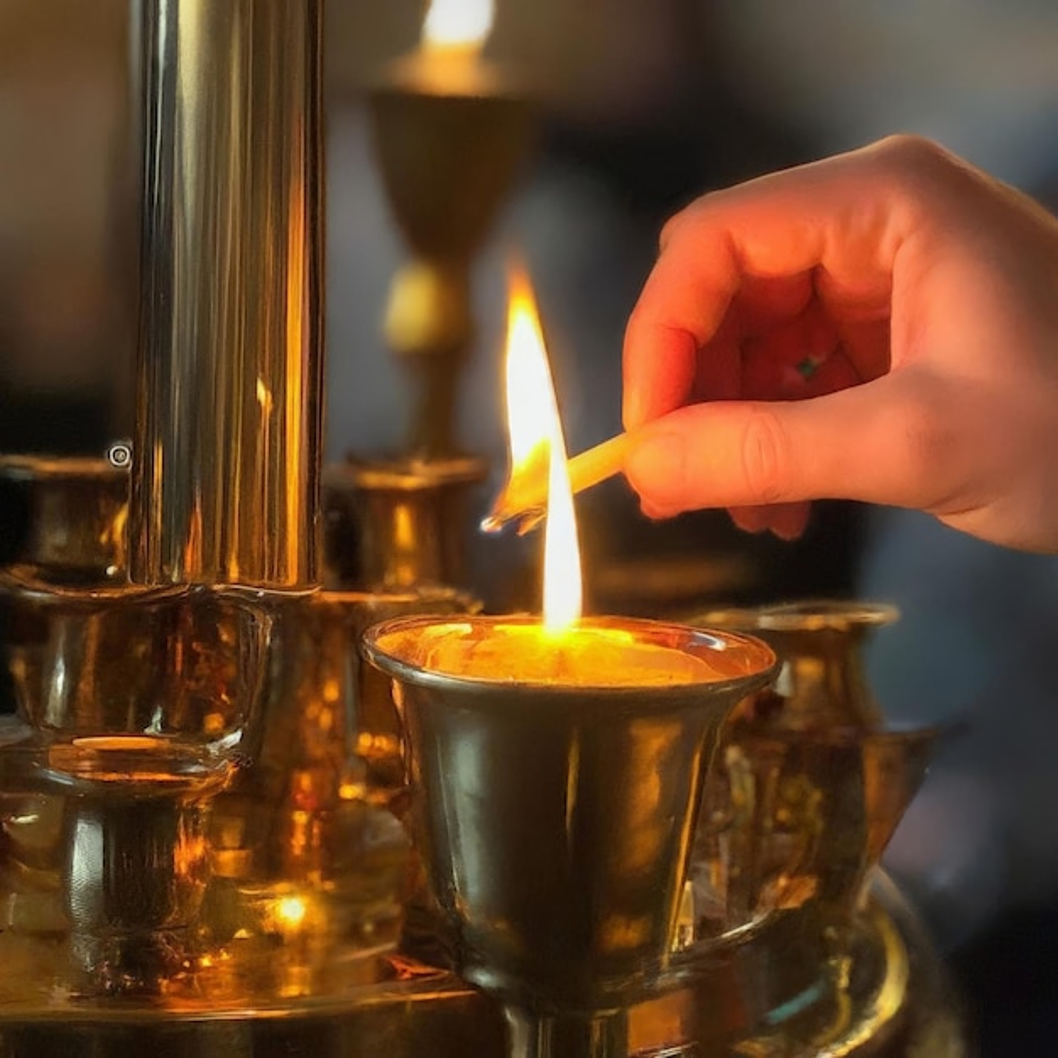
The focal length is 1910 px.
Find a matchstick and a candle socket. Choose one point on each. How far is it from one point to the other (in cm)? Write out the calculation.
Matchstick: pixel (536, 485), depth ≈ 36.8 cm
Candle socket: pixel (561, 810), depth ≈ 31.2 cm
Gap across the image ≈ 5.4 cm
Depth gap = 36.8 - 31.2 = 5.6 cm
Total distance = sqrt(gap across the image^2 + depth gap^2) = sqrt(5.4^2 + 5.6^2) = 7.8 cm
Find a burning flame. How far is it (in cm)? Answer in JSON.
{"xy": [541, 447], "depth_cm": 36.2}
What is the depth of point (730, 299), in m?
0.423
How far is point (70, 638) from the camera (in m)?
0.395
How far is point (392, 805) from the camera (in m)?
0.407
